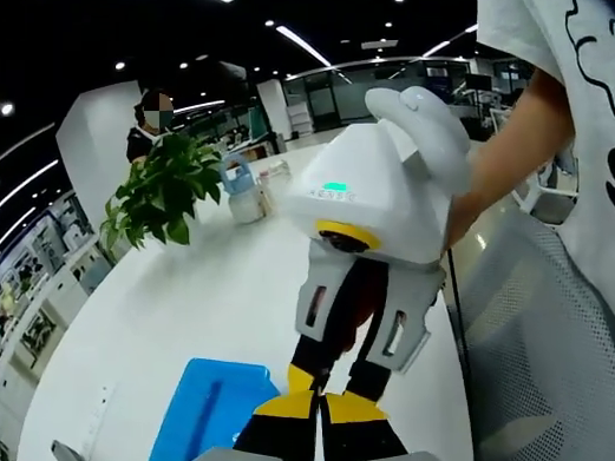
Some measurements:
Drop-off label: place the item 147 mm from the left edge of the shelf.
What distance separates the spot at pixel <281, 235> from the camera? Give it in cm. Close to 59.4 cm.
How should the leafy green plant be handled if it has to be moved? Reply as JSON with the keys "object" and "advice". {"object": "leafy green plant", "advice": "Support it from its base, keep it upright and avoid squeezing the leaves."}
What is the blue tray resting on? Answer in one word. Table
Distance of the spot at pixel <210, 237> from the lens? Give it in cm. It's roughly 71.6 cm from the lens.
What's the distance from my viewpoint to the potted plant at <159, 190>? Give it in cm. That's 48.8 cm.
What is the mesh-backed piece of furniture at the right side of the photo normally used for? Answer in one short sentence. It is normally used for sitting on.
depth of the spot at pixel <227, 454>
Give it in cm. I'd say 4.3 cm.
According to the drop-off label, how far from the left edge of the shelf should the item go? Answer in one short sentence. The item should go 147 mm from the left edge of the shelf.
